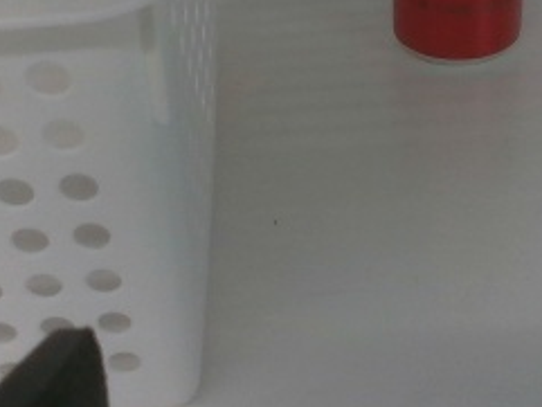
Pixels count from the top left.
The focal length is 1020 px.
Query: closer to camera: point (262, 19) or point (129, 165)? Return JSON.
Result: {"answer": "point (129, 165)"}
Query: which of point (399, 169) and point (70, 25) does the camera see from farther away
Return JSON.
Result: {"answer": "point (399, 169)"}
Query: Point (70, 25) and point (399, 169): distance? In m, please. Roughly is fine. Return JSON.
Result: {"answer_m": 0.19}
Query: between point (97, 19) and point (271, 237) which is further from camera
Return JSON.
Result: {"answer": "point (271, 237)"}
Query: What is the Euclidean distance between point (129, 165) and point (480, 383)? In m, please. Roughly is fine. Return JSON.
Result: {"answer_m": 0.12}
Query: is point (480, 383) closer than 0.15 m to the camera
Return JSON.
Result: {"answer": false}
